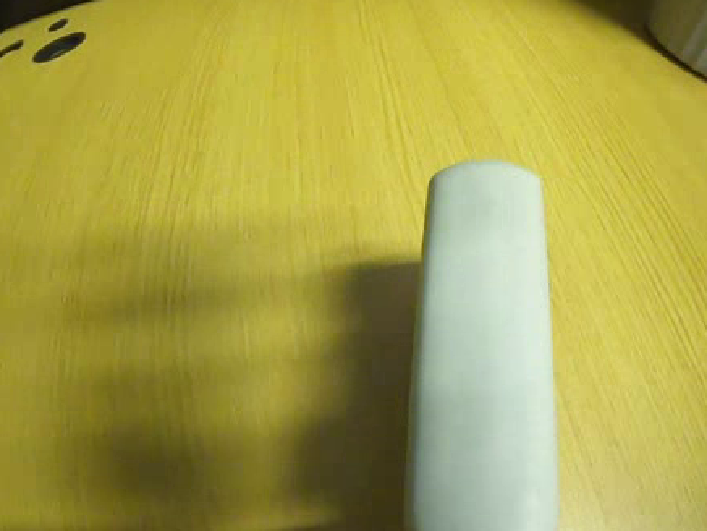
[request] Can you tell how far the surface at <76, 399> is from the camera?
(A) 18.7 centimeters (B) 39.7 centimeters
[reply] A
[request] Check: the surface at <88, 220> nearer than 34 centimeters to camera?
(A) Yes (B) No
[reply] A
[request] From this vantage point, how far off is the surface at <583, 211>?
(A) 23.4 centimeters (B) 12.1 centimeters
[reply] A
